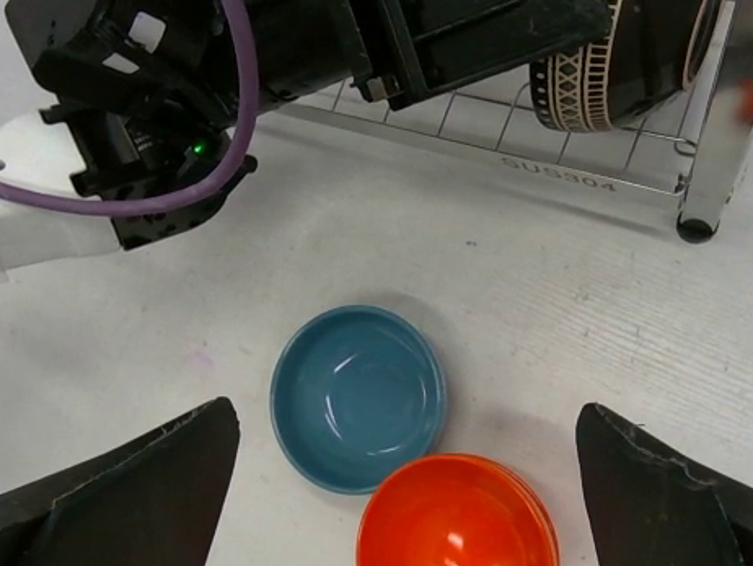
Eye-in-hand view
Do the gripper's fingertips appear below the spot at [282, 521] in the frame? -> no
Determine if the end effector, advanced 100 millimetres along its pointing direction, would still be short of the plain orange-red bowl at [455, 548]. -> no
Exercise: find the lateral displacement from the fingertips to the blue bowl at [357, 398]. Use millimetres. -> 46 millimetres left
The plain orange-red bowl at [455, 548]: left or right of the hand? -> right
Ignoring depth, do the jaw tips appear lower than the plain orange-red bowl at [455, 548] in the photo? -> no
